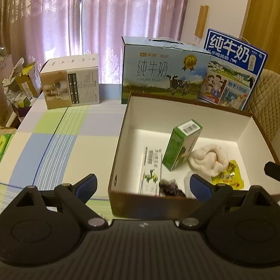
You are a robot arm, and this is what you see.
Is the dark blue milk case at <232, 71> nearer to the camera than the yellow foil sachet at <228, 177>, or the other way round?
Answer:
The yellow foil sachet
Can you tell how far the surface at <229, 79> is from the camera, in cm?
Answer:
48.6 cm
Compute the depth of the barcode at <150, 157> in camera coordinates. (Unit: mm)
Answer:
350 mm
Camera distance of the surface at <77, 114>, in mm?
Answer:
462 mm
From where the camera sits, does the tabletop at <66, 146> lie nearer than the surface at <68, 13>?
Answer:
Yes
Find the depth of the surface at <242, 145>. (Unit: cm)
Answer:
40.7 cm
